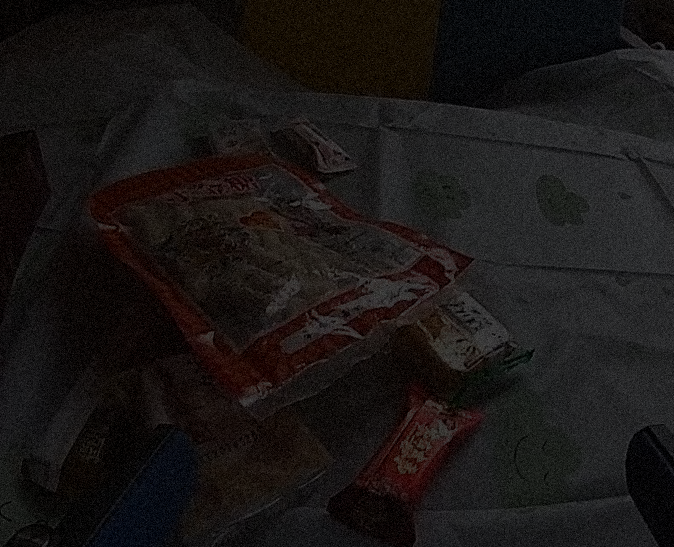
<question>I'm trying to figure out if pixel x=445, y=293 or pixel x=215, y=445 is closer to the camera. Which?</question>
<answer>The nearer one is pixel x=215, y=445.</answer>
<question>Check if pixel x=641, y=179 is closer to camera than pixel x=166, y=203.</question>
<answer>nope</answer>
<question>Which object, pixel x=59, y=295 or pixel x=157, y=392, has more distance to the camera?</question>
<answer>pixel x=59, y=295</answer>
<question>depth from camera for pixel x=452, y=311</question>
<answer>Pixel x=452, y=311 sits about 26.5cm away.</answer>
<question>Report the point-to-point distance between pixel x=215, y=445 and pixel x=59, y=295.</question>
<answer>My estimate is 14.7cm.</answer>
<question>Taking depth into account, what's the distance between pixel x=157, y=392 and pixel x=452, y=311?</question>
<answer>They're about 15.0cm apart.</answer>
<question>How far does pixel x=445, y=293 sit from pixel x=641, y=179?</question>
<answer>The distance is about 28.9cm.</answer>
